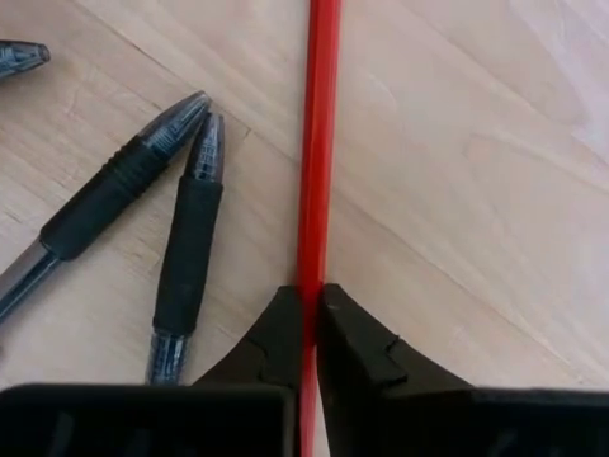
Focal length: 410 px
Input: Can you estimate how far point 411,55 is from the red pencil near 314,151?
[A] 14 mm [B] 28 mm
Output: [B] 28 mm
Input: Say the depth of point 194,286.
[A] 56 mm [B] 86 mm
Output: [B] 86 mm
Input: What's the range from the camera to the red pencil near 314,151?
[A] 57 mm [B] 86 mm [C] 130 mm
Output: [B] 86 mm
